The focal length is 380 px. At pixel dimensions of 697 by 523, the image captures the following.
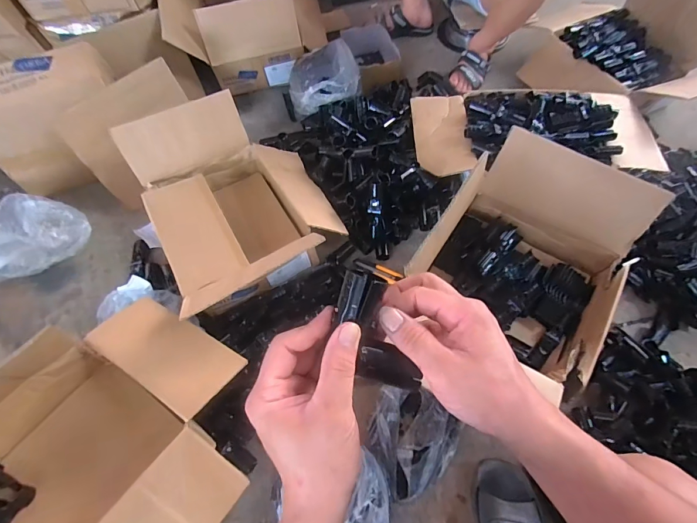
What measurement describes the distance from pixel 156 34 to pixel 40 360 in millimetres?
930

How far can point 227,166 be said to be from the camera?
0.95 metres

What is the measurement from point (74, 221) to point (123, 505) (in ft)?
2.13

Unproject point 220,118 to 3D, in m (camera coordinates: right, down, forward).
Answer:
(-0.295, -0.331, 0.882)

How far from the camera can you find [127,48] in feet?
3.43

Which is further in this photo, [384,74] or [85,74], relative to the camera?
[384,74]

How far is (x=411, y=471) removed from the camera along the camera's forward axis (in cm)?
68.1

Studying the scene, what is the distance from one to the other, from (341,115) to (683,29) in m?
1.04

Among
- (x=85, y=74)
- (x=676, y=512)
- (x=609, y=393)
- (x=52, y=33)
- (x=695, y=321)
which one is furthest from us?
(x=52, y=33)

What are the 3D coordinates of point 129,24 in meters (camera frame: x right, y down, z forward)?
(-0.585, -0.634, 1.020)

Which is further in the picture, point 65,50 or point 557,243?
point 65,50

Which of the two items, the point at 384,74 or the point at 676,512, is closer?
the point at 676,512

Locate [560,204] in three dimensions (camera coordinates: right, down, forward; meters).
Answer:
(0.414, -0.111, 0.748)

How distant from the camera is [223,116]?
0.89 m

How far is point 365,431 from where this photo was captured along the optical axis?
28.94 inches

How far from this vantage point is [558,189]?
28.86 inches

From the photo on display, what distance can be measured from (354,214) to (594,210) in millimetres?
489

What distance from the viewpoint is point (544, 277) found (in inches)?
30.70

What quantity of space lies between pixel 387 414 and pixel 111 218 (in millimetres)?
840

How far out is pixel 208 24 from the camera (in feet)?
3.48

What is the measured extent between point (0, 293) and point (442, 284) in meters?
1.04

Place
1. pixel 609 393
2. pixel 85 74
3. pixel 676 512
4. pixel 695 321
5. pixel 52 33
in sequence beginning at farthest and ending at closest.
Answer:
pixel 52 33 → pixel 85 74 → pixel 695 321 → pixel 609 393 → pixel 676 512

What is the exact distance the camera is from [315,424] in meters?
0.26
